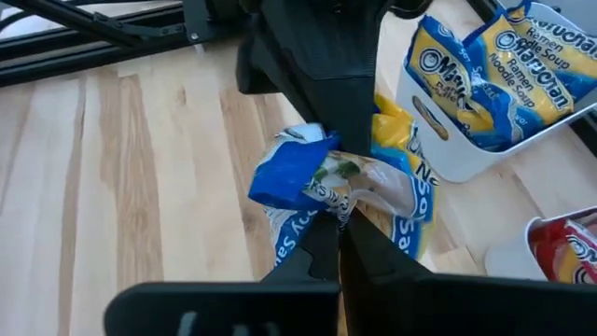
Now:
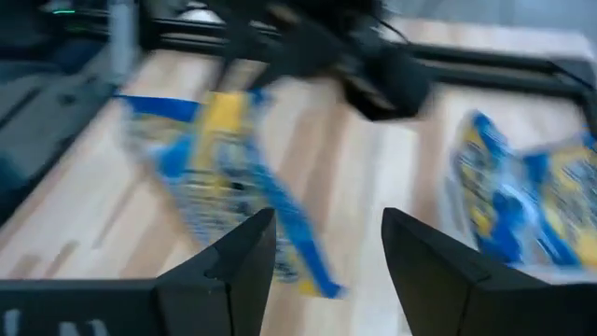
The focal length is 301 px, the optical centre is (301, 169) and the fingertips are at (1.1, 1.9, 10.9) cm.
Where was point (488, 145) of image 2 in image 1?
[444, 44]
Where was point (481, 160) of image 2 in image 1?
[446, 61]
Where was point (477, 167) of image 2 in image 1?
[444, 70]
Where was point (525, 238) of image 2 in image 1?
[511, 117]
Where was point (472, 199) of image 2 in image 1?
[450, 103]
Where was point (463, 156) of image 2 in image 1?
[425, 66]
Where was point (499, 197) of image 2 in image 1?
[478, 89]
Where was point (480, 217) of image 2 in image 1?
[468, 115]
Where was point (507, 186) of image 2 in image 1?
[475, 76]
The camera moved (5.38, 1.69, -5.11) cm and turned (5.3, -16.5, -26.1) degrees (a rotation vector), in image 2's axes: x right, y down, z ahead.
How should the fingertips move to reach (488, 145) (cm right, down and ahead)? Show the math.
Match in image 1: (444, 44)
Lens distortion: small
Corrected for the turn = (444, 44) rotated by (-5.3, 16.5, 26.1) degrees = (610, 162)
Shift in x = 610 - 488 = 122 px
Pixels from centre = 610 - 301 = 309 px
Depth = (focal length * move right - pixels from centre * move ahead) / shift = (301 * 5.38 - 309 * (-5.11)) / 122 = (1619.38 - (-1578.99)) / 122 = 3198.37 / 122 = 26.2 cm
Right of the camera ≈ 16.5 cm
Down from the camera ≈ -2.1 cm
Offset = (right, down, depth) - fingertips = (16.5, -2.1, 26.2) - (1.1, 1.9, 10.9) = (15.4, -4.0, 15.3) cm
Between the fingers? no
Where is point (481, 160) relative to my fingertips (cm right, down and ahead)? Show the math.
Match in image 1: (446, 61)
Lens distortion: small
Corrected for the turn = (446, 61) rotated by (-5.3, 16.5, 26.1) degrees = (604, 181)
Shift in x = 604 - 481 = 123 px
Pixels from centre = 604 - 301 = 303 px
Depth = (focal length * move right - pixels from centre * move ahead) / shift = (301 * 5.38 - 303 * (-5.11)) / 123 = (1619.38 - (-1548.33)) / 123 = 3167.71 / 123 = 25.8 cm
Right of the camera ≈ 15.6 cm
Down from the camera ≈ -0.8 cm
Offset = (right, down, depth) - fingertips = (15.6, -0.8, 25.8) - (1.1, 1.9, 10.9) = (14.5, -2.7, 14.9) cm
Between the fingers? no
